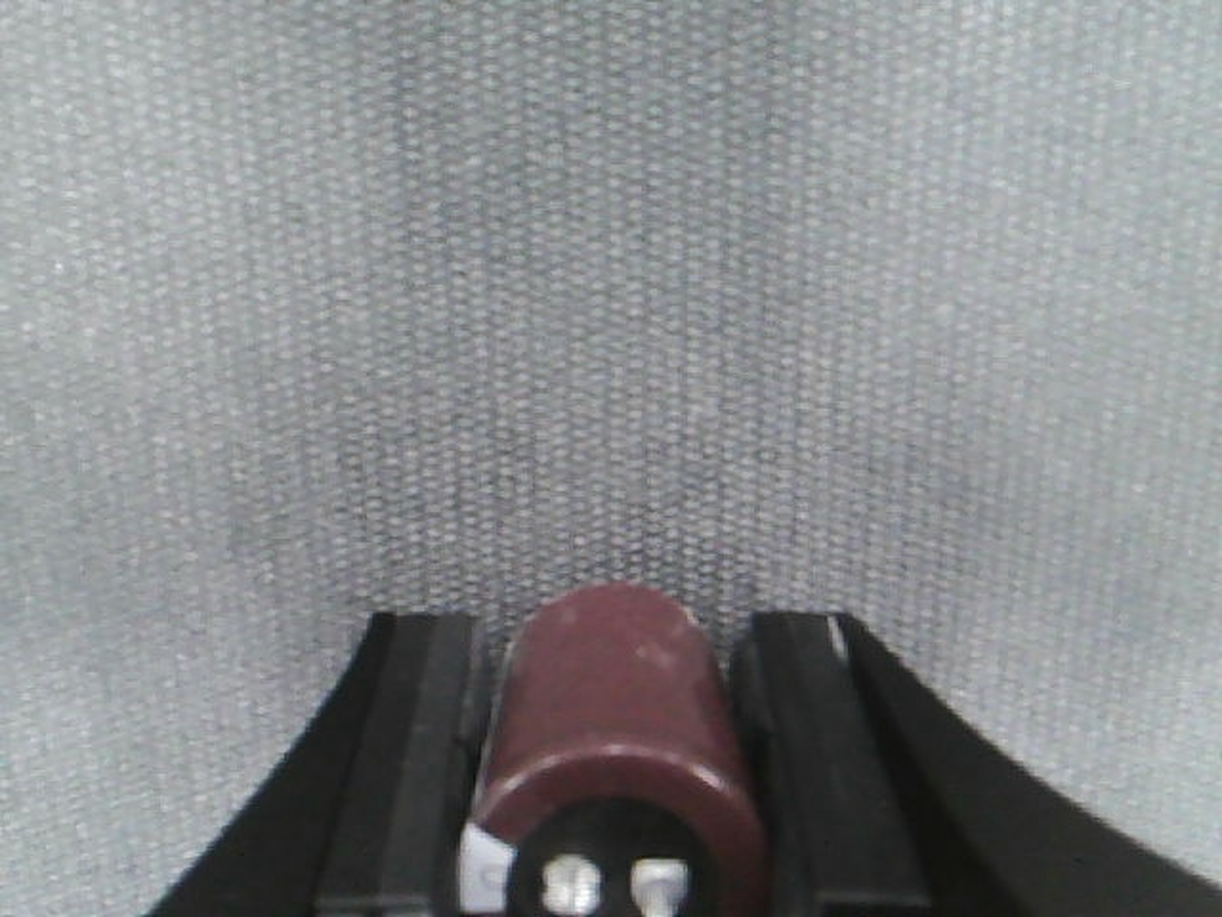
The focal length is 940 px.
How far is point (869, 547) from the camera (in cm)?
13.0
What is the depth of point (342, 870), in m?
0.07
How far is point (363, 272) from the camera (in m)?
0.12
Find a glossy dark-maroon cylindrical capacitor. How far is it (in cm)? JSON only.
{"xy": [613, 807], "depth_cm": 8.4}
